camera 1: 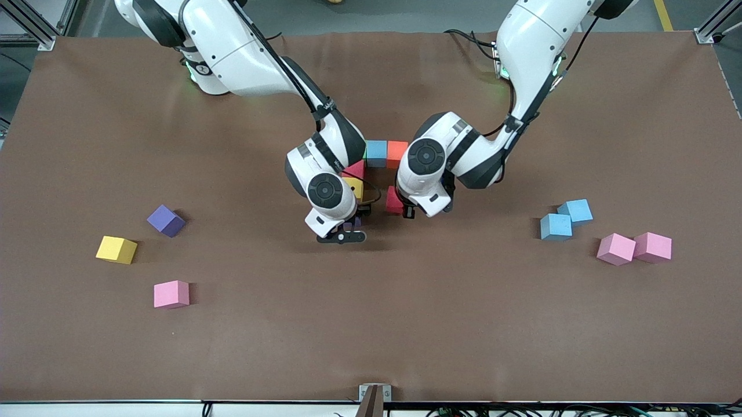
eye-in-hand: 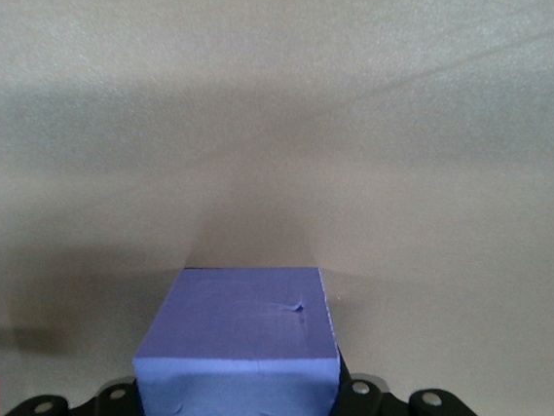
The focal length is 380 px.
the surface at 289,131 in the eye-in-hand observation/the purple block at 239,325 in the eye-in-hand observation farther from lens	the surface at 289,131 in the eye-in-hand observation
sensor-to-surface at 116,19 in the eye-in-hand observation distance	134 mm
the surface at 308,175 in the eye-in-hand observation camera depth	146 mm
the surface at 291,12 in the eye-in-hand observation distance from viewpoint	131 mm
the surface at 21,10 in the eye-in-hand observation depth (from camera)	134 mm
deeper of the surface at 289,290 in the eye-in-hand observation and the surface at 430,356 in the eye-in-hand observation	the surface at 430,356 in the eye-in-hand observation
